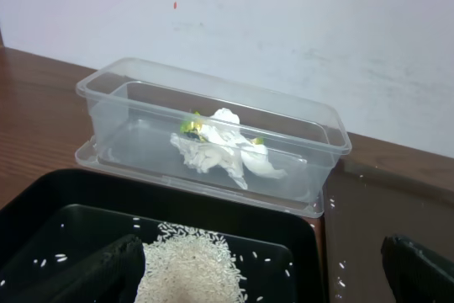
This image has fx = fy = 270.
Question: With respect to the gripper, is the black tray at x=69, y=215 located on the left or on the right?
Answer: left

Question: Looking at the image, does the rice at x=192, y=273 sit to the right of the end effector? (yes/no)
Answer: No.

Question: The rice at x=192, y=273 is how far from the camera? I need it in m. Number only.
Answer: 0.244

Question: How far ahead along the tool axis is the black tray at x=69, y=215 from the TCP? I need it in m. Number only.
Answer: 0.144

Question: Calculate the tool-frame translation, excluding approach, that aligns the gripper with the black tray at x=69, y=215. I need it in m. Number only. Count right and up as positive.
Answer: -0.193, -0.104

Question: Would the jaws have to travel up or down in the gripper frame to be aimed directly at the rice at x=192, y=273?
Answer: down

